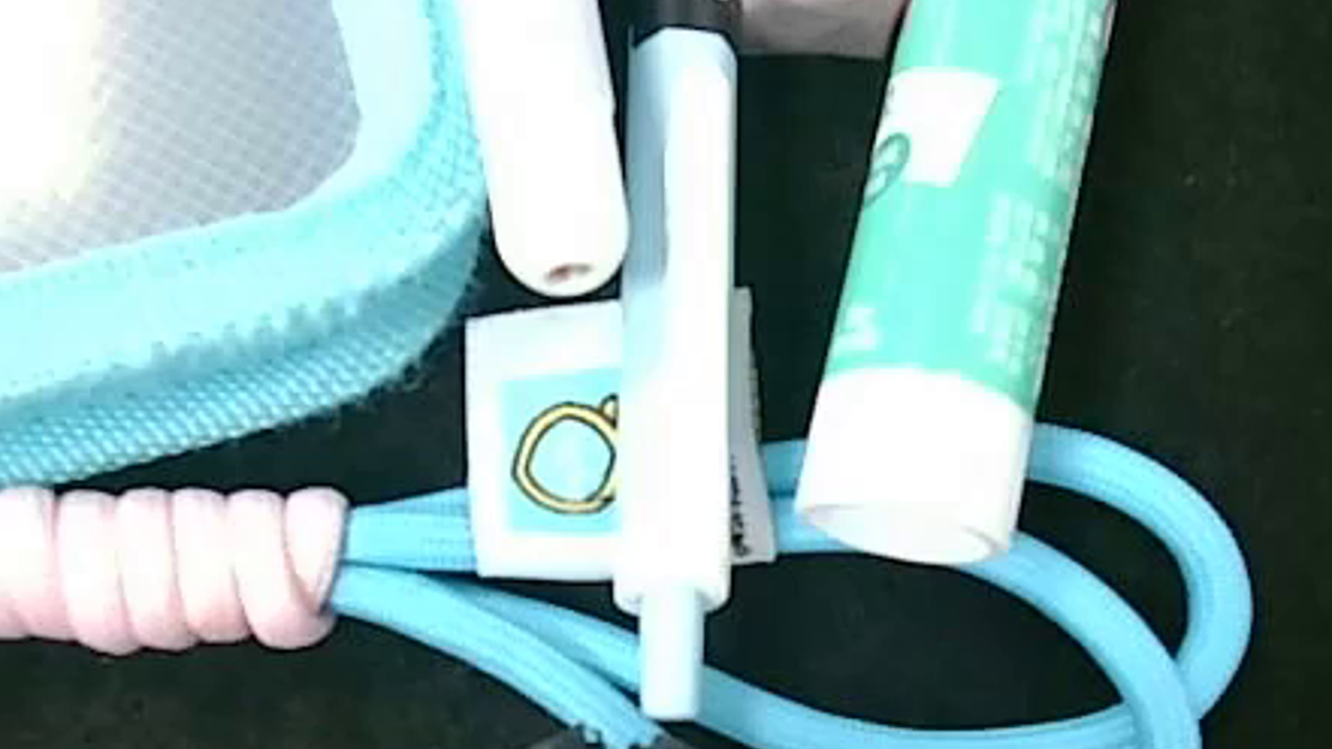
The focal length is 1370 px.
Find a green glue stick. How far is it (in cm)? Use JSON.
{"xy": [977, 209], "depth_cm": 12.5}
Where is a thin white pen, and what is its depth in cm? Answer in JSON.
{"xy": [678, 324], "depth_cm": 12.7}
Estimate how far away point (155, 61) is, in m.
0.144
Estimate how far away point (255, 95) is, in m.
0.144
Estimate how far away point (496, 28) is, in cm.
12.1
